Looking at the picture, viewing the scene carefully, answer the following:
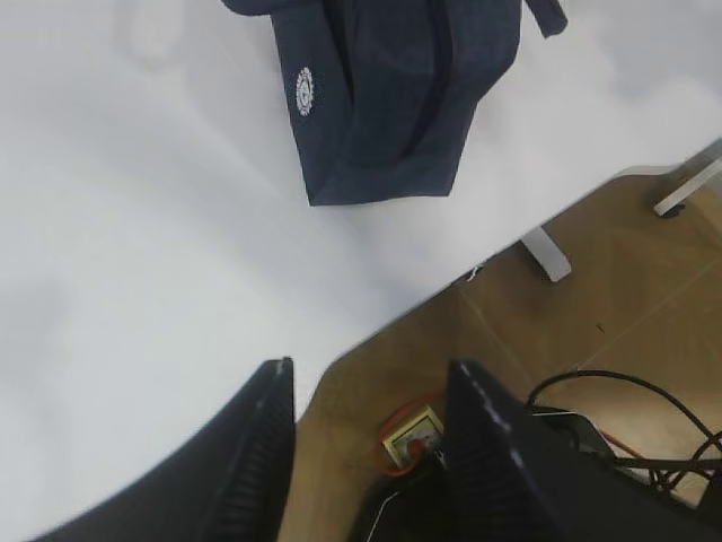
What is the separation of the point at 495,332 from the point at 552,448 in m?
1.133

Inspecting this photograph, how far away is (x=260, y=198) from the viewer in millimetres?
464

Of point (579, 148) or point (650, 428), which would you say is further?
point (650, 428)

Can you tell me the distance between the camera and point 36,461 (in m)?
0.385

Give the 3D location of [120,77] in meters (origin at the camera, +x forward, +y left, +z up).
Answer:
(0.494, 0.213, 0.155)

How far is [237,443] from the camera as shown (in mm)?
83

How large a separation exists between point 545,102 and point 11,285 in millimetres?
476

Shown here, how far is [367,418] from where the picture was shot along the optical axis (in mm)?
1114

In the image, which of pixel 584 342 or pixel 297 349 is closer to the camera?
pixel 297 349

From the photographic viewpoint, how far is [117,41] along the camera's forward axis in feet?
1.661

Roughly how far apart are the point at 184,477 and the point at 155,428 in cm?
35.9

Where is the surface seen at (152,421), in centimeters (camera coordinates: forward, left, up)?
(39.9, 14.9, -12.1)

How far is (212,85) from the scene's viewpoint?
49.8 cm

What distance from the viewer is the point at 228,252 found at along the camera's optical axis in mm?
446

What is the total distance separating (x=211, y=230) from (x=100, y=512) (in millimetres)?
399

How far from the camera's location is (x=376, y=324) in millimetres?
435

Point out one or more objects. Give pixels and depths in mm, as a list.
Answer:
- small box (411, 435): 1069 mm
- table leg (547, 254): 1196 mm
